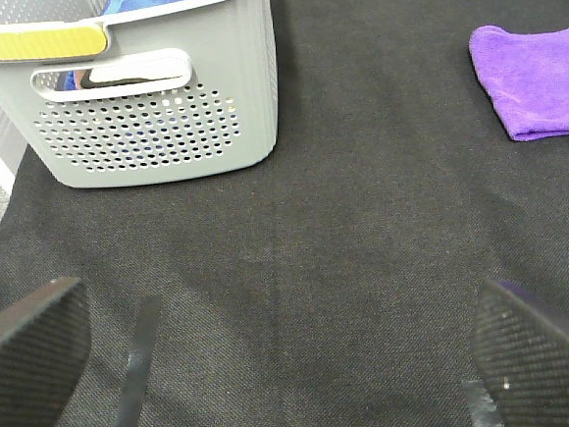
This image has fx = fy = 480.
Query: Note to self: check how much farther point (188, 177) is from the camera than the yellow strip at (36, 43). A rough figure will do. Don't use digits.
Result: Fourteen centimetres
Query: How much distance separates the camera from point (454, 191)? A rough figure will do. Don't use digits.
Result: Forty-two centimetres
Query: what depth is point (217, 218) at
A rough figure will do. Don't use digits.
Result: Forty-four centimetres
